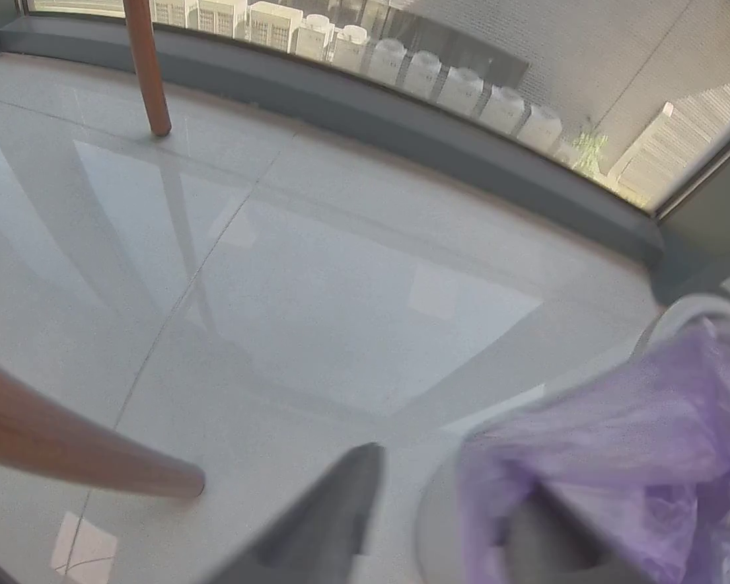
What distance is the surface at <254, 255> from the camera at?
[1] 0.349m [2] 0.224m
1

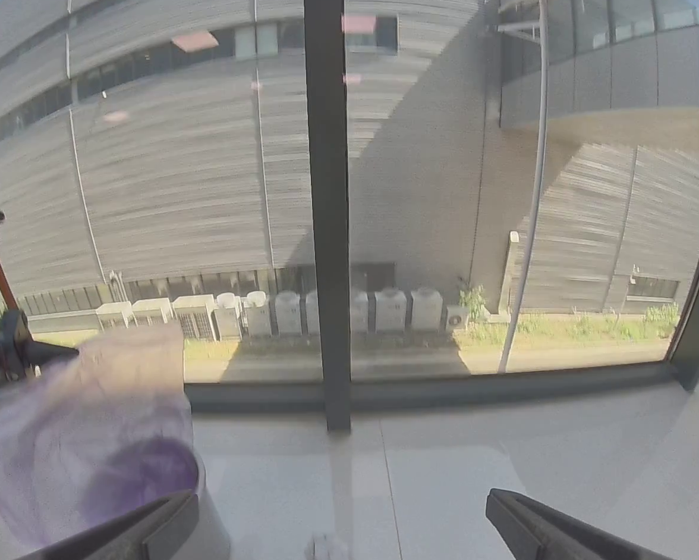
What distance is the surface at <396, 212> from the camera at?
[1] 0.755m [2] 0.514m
1

